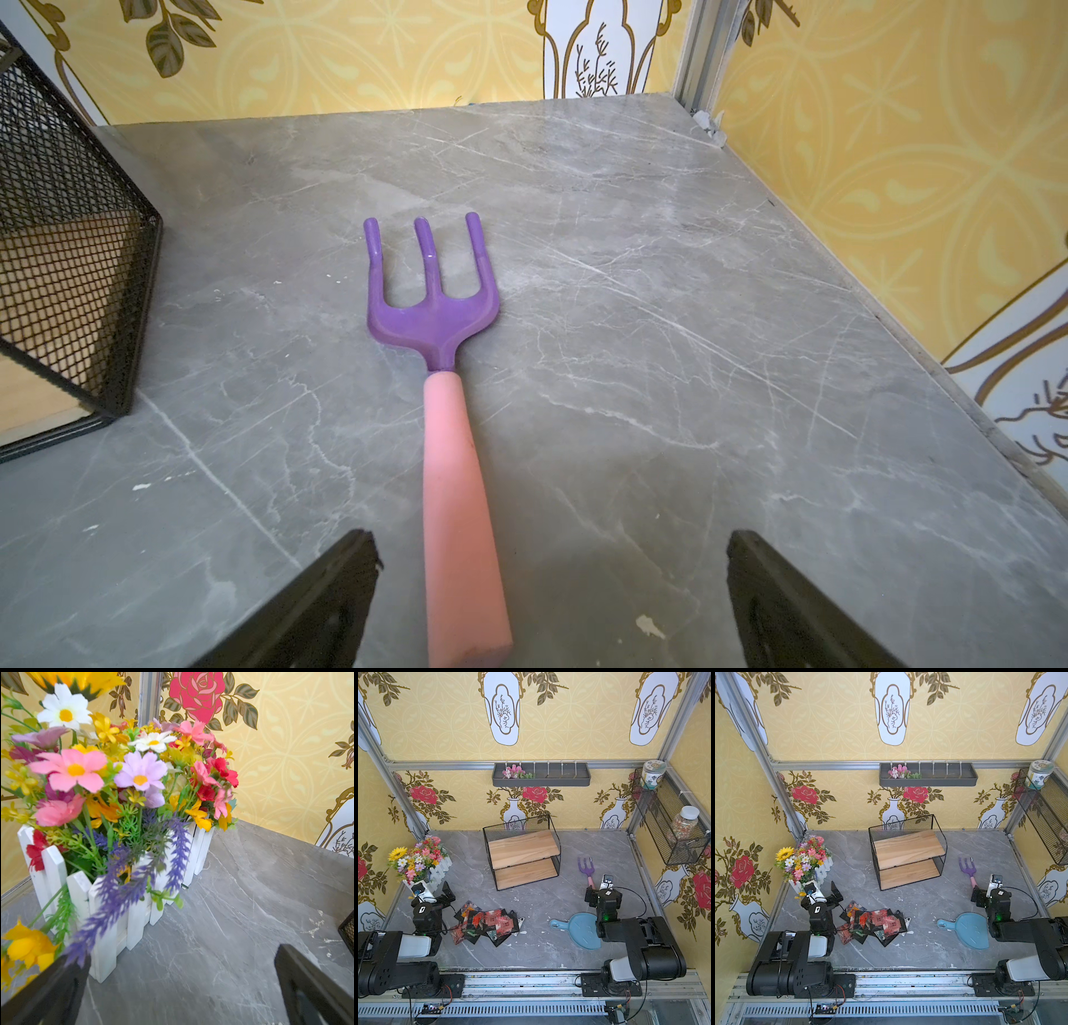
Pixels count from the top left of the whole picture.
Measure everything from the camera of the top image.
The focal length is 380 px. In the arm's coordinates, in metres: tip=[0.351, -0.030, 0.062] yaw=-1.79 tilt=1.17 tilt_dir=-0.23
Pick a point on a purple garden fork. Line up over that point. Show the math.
Purple garden fork: pixel (433, 299)
Spot straight below the gripper: (541, 591)
Error right in the picture ≈ -0.064 m
Error up in the picture ≈ 0.131 m
Picture right, in the arm's axes = (cos(yaw), sin(yaw)) = (cos(-1.79), sin(-1.79)) = (-0.217, -0.976)
Picture up, in the arm's axes = (-sin(yaw), cos(yaw)) = (0.976, -0.217)
Move = error right × picture right + error up × picture up = -0.064 × (-0.217, -0.976) + 0.131 × (0.976, -0.217) = (0.142, 0.034) m
New position = tip + move = (0.351, -0.030) + (0.142, 0.034) = (0.493, 0.004) m
Length of the move = √(0.142² + 0.034²) = 0.146 m
Lined up before the move (within 0.02 m)? 0.146 ≥ 0.02, so no
